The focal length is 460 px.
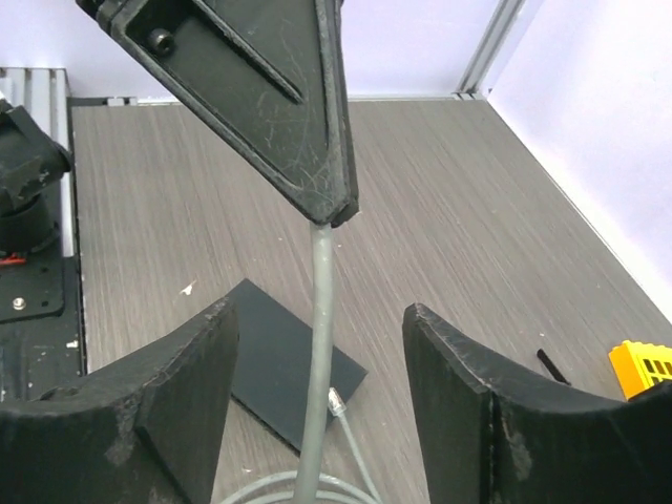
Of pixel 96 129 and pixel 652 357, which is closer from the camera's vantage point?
pixel 652 357

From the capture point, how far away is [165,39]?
131 mm

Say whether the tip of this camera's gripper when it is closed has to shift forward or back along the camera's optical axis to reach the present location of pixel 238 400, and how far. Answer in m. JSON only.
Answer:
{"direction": "forward", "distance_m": 0.250}

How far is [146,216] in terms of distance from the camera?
0.52m

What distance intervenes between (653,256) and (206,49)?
2.363 feet

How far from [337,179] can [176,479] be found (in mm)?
86

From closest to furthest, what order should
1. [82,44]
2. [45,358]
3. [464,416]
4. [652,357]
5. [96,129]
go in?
[464,416] → [45,358] → [652,357] → [96,129] → [82,44]

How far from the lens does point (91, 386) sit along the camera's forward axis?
0.08 m

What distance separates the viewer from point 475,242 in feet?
2.04

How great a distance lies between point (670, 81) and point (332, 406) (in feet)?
2.01

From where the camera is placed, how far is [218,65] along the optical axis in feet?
0.44

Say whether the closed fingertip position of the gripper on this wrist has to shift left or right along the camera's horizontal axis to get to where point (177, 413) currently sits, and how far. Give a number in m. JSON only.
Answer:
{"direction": "left", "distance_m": 0.025}

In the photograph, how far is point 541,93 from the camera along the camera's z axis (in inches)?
31.07

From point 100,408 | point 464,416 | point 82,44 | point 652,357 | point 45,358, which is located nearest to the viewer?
point 100,408

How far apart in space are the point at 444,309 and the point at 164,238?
0.33 meters

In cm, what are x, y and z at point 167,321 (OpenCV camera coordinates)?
(-16.7, 6.9, 44.5)

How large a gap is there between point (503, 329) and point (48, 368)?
47.5cm

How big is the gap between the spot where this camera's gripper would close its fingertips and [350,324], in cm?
34.9

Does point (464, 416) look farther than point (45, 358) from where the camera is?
No

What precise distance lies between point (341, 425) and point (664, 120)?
591 mm

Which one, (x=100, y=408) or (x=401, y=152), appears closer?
(x=100, y=408)

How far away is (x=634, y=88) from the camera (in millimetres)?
650

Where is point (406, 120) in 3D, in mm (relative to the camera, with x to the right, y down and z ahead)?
(119, -221, 768)

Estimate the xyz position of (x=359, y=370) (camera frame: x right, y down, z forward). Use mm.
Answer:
(23, 114, 435)

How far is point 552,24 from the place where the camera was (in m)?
0.75

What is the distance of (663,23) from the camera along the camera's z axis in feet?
1.99

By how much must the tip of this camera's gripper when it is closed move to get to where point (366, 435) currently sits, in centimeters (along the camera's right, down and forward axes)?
(3.4, 15.2, 27.3)
